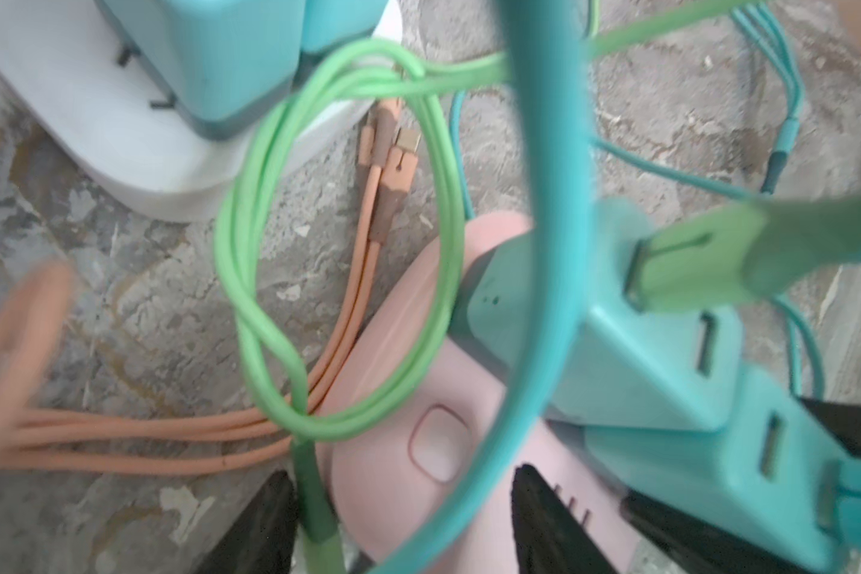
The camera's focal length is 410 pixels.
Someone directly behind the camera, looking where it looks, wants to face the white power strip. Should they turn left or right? left
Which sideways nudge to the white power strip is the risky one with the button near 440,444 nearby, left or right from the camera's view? right
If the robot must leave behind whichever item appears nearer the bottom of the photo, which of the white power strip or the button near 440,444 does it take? the white power strip
